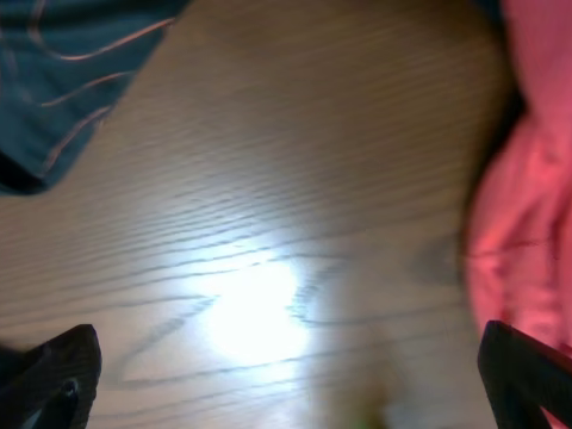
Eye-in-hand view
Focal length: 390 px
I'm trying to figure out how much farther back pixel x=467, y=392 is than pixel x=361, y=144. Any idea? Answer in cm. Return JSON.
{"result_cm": 6.6}
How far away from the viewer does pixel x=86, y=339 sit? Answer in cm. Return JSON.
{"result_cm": 9.0}
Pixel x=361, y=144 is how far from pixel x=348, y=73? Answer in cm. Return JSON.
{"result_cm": 4.1}
